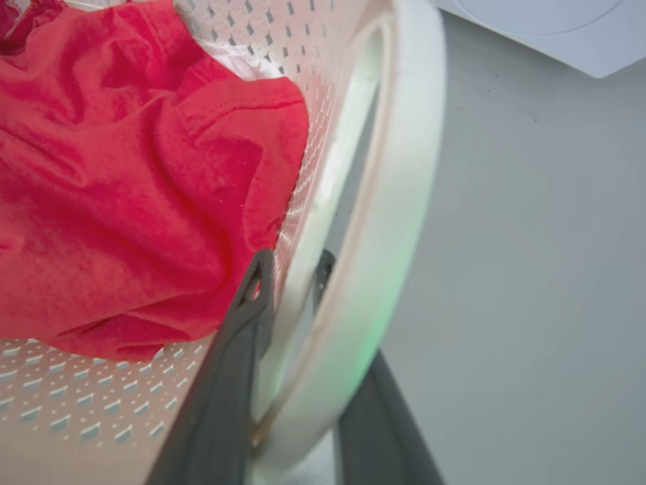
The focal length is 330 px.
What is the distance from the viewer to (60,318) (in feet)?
0.49

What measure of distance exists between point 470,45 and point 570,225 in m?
0.16

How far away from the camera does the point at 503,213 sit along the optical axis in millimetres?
263

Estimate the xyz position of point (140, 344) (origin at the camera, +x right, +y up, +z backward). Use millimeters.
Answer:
(-102, -57, -177)

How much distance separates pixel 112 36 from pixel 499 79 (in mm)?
273

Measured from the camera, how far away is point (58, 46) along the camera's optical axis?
0.17m

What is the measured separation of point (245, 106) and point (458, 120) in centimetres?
16.8

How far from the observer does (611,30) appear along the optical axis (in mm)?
265

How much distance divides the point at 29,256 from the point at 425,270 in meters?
0.24

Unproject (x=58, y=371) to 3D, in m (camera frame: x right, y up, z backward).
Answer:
(-0.141, -0.069, -0.162)

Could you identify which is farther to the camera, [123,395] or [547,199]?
[547,199]

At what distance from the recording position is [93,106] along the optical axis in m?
0.17

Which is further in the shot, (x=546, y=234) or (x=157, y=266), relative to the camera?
(x=546, y=234)

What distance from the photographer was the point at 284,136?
186 mm

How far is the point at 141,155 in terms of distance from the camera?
16.4 cm

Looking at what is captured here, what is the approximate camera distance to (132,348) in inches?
7.05

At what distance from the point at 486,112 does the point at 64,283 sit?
0.30 m

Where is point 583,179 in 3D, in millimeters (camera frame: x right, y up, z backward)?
(193, 47, -262)

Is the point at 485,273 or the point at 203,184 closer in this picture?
the point at 203,184

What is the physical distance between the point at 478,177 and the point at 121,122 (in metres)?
0.24

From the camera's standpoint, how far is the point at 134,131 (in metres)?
0.16
